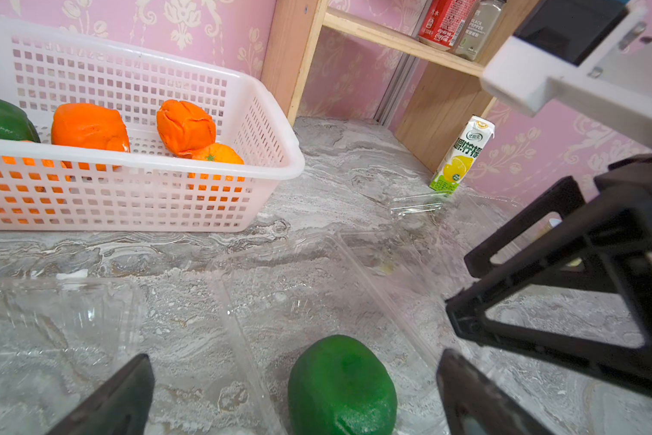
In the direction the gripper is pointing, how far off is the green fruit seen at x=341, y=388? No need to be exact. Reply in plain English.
Around 5 centimetres forward.

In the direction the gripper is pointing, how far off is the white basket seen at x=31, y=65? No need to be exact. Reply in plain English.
Around 31 centimetres forward.

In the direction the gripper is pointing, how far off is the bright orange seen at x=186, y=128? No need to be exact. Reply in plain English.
Around 30 centimetres forward.

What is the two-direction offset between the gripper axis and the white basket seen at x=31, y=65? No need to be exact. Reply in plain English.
Shift 31 centimetres left and 7 centimetres up.

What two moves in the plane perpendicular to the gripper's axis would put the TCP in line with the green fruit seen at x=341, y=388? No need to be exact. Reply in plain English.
It's 3 centimetres right and 9 centimetres down in the gripper's frame.

